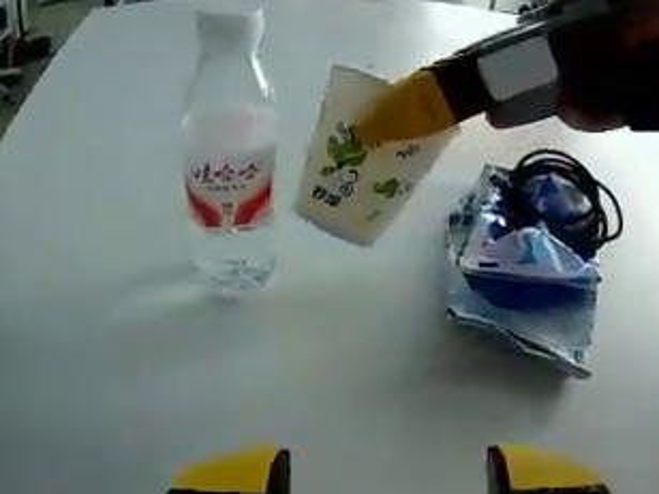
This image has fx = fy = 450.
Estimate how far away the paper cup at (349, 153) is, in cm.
22.5
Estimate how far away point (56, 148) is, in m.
0.359
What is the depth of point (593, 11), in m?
0.156
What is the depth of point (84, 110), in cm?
42.0
